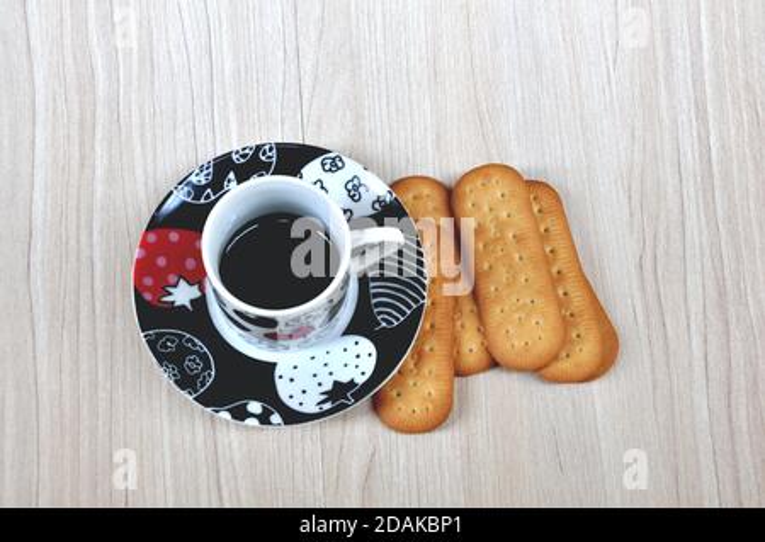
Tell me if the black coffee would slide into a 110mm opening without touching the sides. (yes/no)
yes
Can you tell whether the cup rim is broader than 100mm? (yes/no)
no
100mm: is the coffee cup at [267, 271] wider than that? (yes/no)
no
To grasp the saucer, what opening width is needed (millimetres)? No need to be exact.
118mm
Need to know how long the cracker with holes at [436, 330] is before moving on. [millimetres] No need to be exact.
105mm
